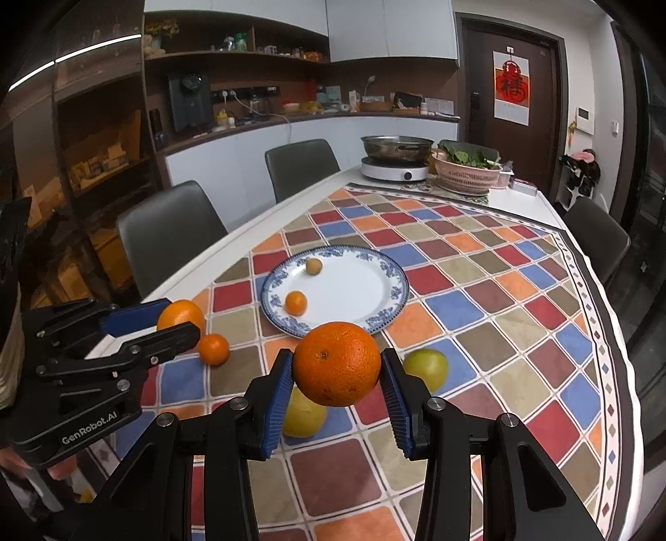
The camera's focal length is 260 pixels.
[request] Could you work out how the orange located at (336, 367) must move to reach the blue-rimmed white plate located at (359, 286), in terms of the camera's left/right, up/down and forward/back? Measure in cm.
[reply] 3.4 centimetres to the right; 3.3 centimetres up; 28.9 centimetres forward
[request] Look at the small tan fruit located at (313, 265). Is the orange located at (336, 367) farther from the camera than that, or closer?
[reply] Closer
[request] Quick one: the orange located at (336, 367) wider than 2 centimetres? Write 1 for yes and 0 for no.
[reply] 1
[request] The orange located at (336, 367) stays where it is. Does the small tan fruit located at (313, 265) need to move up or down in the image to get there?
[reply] Down
